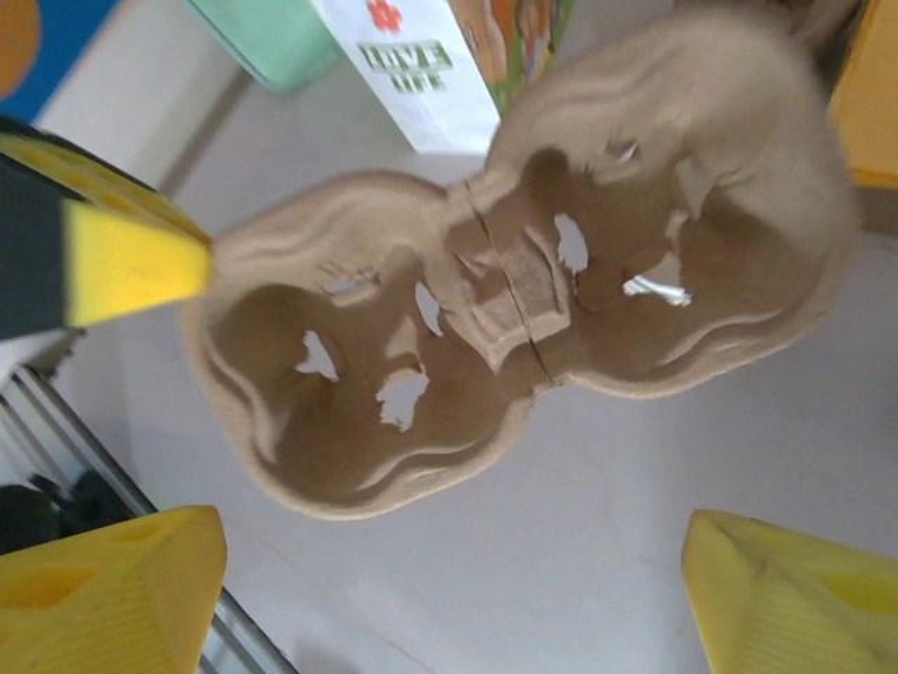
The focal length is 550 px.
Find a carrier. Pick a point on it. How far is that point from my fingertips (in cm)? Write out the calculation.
Where the fingertips would meet: at (454, 534), depth: about 9.4 cm
Carrier: at (521, 323), depth: about 17.2 cm
Forward = object depth - fingertip depth = 17.2 - 9.4 = 7.8 cm
Right of the fingertips: about 2.2 cm
Down from the fingertips: about -3.8 cm
Distance = sqrt(forward^2 + right^2 + down^2) = sqrt(7.8^2 + 2.2^2 + (-3.8)^2) = 9.0 cm
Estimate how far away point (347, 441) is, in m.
0.201
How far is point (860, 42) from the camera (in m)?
0.344
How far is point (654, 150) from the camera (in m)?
0.190
